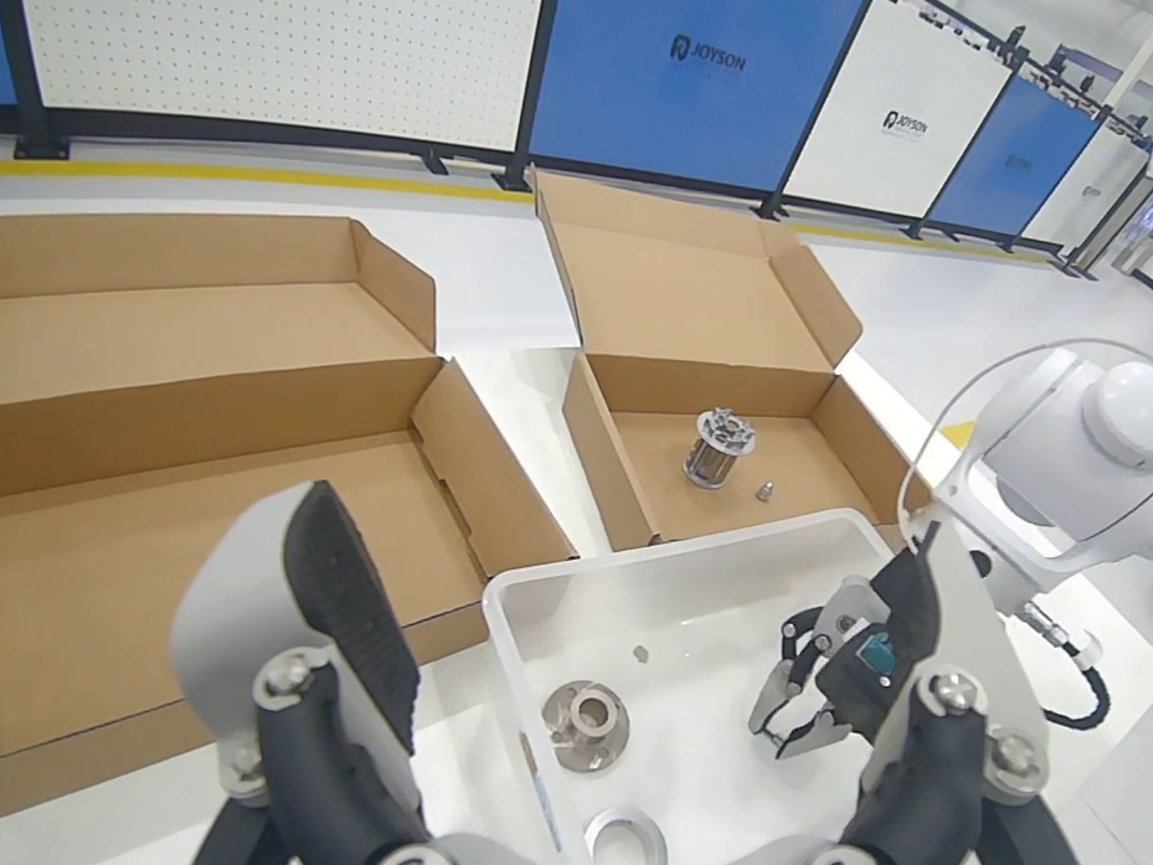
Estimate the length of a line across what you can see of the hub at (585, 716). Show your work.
True span ~ 5.8 cm
Endpoints: (574, 682), (603, 771)
Span in pixels = sqrt((603 - 574)**2 + (771 - 682)**2) = 94 px
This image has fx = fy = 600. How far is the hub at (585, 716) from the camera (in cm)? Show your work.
Distance = focal length * true span / span in pixels = 600 * 5.8 / 94 = 37.0 cm
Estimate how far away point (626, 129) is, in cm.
215.0
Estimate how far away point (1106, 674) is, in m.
0.56
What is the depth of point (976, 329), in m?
2.61
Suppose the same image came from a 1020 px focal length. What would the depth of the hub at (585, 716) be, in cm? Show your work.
Distance = focal length * true span / span in pixels = 1020 * 5.8 / 94 = 62.9 cm
